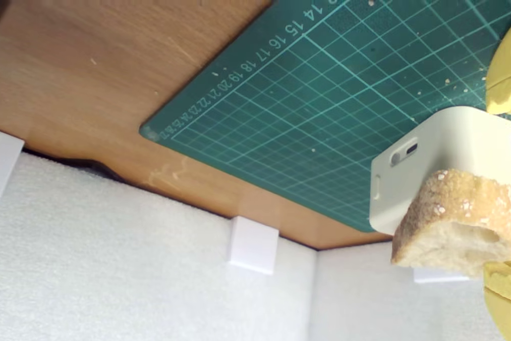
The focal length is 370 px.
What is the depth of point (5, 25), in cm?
24.7
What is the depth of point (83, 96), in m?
0.313
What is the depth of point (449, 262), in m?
0.298
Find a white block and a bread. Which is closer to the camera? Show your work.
White block: at (253, 236), depth ≈ 55.0 cm
Bread: at (435, 233), depth ≈ 24.4 cm
Compare the depths: 24.4 < 55.0
Answer: bread
